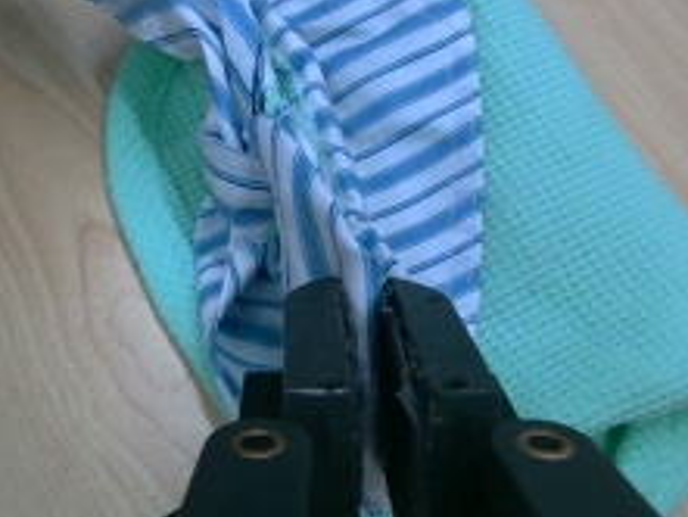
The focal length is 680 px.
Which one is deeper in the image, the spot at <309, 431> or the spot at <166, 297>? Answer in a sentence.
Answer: Out of the spot at <166, 297> and the spot at <309, 431>, the one further from the camera is the spot at <166, 297>.
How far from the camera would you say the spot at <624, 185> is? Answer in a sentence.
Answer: The distance from the camera to the spot at <624, 185> is 164 millimetres.
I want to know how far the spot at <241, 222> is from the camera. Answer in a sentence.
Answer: The depth at the spot at <241, 222> is 125 millimetres.
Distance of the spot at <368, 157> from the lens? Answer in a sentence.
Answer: The spot at <368, 157> appears at a camera distance of 159 millimetres.
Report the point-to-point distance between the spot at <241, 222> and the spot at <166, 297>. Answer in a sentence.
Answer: The vector from the spot at <241, 222> to the spot at <166, 297> has a length of 34 millimetres.
